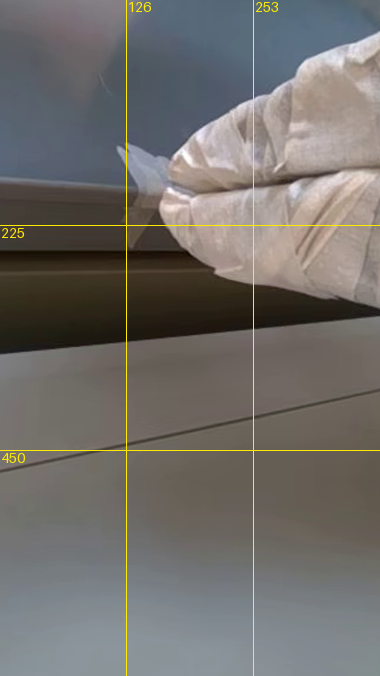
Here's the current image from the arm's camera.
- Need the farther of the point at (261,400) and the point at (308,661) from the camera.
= point at (261,400)
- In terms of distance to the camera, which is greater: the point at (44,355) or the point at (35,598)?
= point at (44,355)
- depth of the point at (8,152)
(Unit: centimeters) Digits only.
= 37.5
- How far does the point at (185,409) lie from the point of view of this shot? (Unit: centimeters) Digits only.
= 43.4
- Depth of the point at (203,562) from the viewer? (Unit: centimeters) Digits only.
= 35.8
